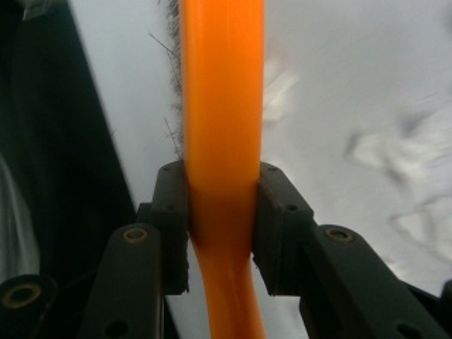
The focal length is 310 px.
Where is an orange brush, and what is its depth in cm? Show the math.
Position in the image: (223, 106)
Opposite edges: (186, 169), (259, 169)
Span in pixels = 259 − 186 = 73 px
Actual span ≈ 2.2 cm
Depth = focal length × actual span / span in pixels = 310 × 2.2 / 73 = 9.3 cm
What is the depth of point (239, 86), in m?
0.084
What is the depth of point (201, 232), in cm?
9.5
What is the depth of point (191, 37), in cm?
8.5
